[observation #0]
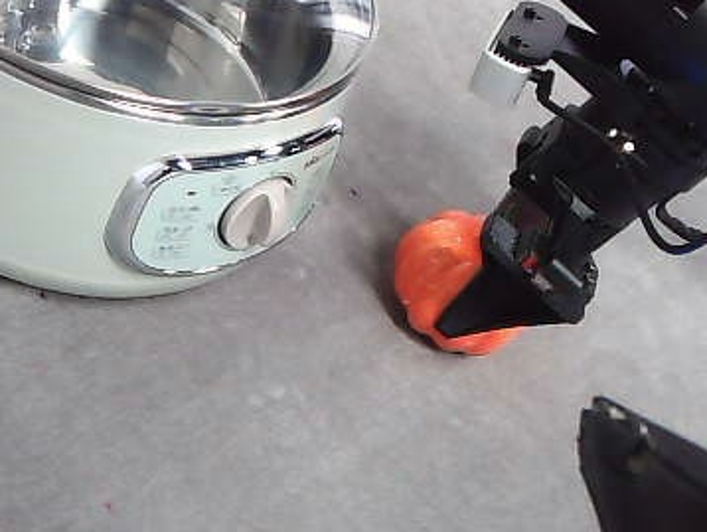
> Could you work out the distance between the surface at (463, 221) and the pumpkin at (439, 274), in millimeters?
About 39 mm.
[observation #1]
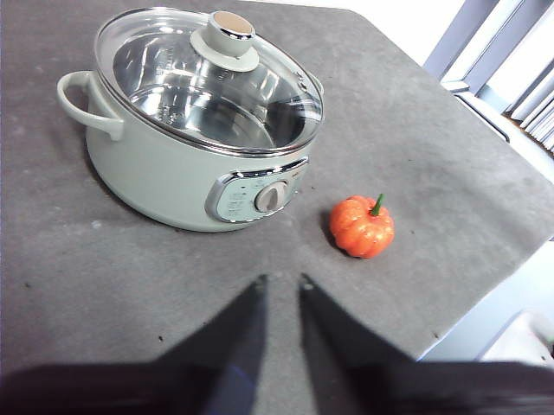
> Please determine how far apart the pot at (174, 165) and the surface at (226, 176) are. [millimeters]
About 47 mm.
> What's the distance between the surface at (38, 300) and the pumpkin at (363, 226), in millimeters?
About 344 mm.
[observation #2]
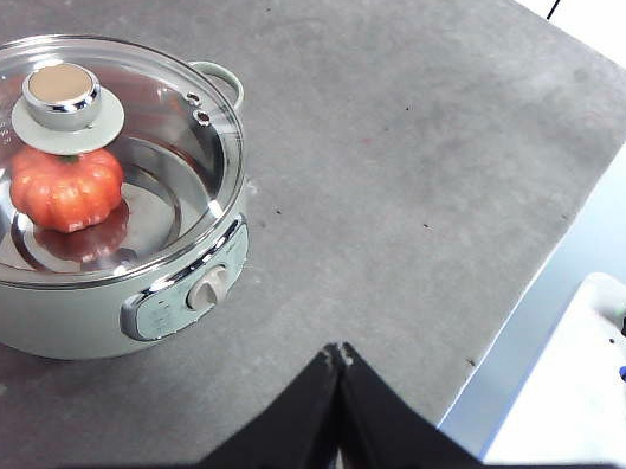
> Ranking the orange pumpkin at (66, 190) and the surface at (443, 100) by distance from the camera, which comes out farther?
The surface at (443, 100).
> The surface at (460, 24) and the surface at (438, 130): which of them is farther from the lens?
The surface at (460, 24).
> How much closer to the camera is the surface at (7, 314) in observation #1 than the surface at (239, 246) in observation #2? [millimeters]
122 mm.
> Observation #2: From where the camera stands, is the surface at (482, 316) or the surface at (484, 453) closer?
The surface at (484, 453).
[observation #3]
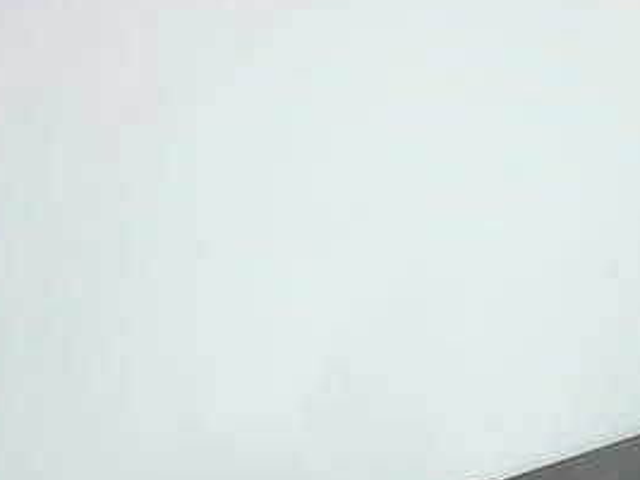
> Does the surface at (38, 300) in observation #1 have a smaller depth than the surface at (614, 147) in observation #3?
Yep.
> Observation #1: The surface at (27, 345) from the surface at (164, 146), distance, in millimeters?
About 194 mm.
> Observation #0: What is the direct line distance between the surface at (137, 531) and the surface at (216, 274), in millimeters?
About 130 mm.
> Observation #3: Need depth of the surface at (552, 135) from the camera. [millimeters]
About 852 mm.
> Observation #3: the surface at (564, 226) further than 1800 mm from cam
Nope.
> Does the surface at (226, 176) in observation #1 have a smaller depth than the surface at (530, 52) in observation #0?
Yep.
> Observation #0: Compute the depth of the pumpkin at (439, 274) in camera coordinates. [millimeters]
About 485 mm.
